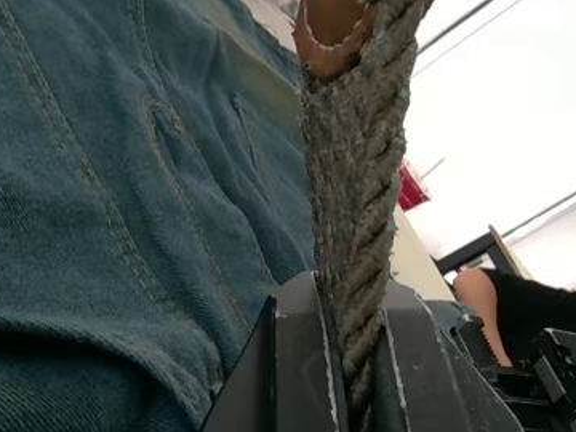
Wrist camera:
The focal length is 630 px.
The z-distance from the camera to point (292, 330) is 7.1 cm.
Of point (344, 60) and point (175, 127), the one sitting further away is point (175, 127).
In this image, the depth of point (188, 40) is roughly 35.3 cm.
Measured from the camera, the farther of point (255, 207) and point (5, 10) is point (255, 207).
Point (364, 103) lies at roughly 7.2 cm from the camera.
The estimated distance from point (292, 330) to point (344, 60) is 3.2 cm.
